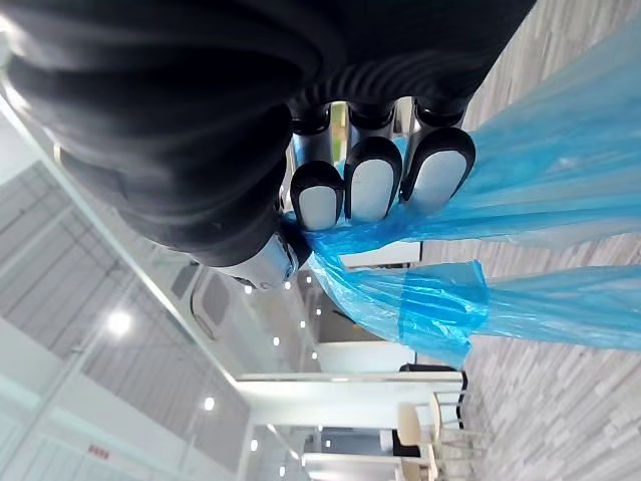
Depth check: which is nearer the camera, point (432,84) or point (604,46)? point (432,84)
Can you see whether point (319,205) or point (459,20) is farther from the camera? point (319,205)
How far off is point (463,208) from whoever took this picture? 0.108 meters
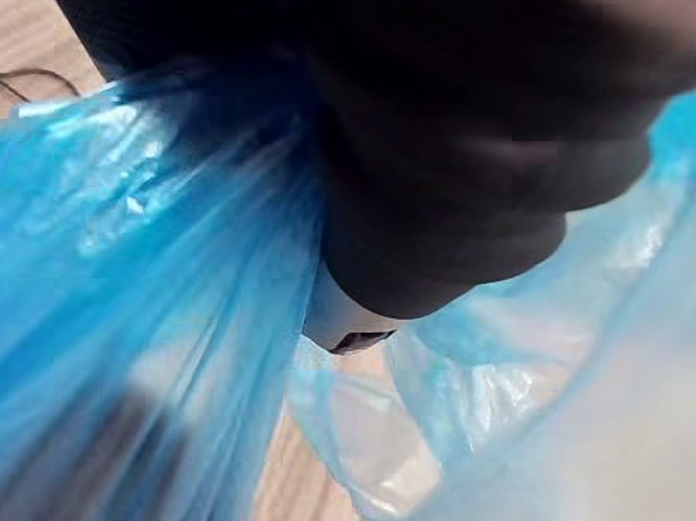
How far off is point (598,166) from whoever took this picture? 0.060 meters
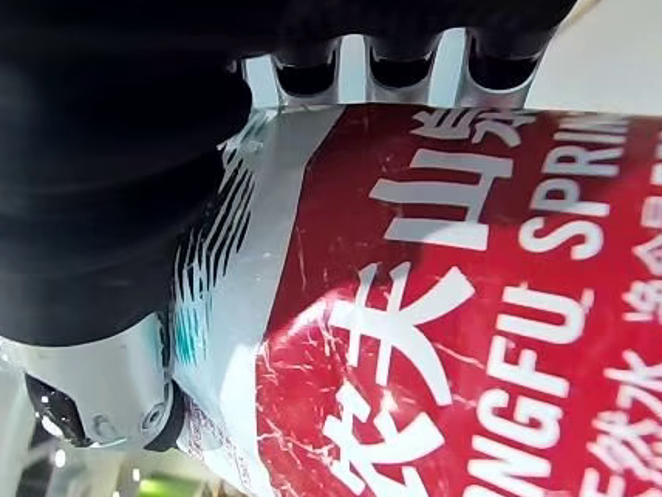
How far off is point (254,321) from whoever took this picture? 0.072 meters
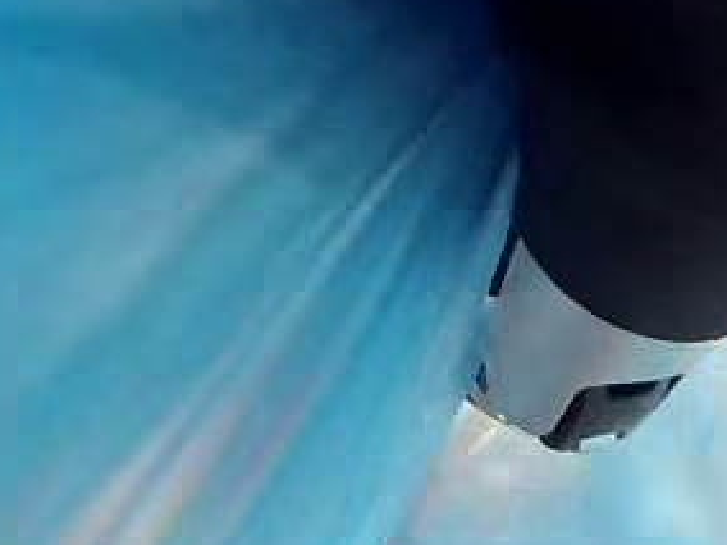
How far off is point (55,433) from whoever took this picture? 0.122 meters
